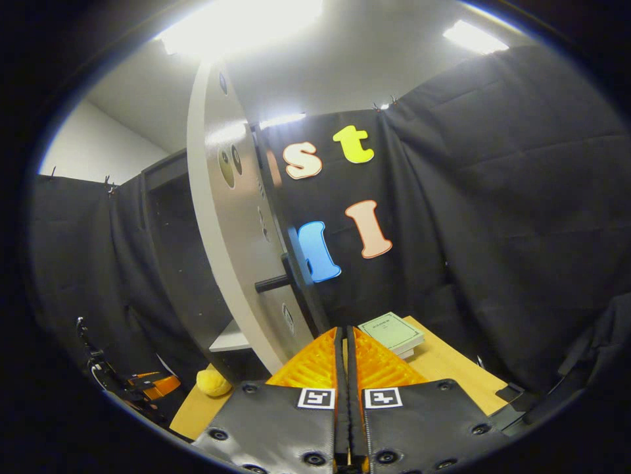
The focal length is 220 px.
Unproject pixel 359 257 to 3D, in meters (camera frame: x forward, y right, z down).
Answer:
(0.963, 0.204, 0.111)

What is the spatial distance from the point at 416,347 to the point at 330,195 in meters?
0.843

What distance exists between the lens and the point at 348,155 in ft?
3.397

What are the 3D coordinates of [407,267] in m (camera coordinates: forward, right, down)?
(0.961, 0.457, 0.173)

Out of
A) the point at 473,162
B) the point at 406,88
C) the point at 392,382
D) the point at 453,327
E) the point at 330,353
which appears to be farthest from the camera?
the point at 406,88

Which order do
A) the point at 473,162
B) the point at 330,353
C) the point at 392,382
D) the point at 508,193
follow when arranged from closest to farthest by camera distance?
1. the point at 392,382
2. the point at 330,353
3. the point at 508,193
4. the point at 473,162

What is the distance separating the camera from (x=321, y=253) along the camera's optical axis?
92.5 centimetres

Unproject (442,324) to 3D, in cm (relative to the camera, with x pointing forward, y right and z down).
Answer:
(82.2, 62.4, 50.3)

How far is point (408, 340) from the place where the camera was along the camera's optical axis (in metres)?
0.548

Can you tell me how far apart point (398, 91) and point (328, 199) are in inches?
40.03

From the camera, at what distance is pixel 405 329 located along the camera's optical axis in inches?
24.20

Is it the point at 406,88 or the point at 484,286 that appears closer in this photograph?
the point at 484,286

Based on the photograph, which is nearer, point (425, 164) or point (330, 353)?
point (330, 353)

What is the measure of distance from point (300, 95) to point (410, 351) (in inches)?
62.05

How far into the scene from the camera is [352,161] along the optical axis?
103.1 cm

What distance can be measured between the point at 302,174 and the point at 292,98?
2.104ft

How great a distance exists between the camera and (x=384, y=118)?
1048 mm

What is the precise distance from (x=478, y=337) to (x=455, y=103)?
1.232m

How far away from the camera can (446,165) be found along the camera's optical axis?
0.742 m

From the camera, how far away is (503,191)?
1.686 ft

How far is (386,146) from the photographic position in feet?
3.436

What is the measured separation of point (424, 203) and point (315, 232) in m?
0.557

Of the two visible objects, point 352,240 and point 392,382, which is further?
point 352,240
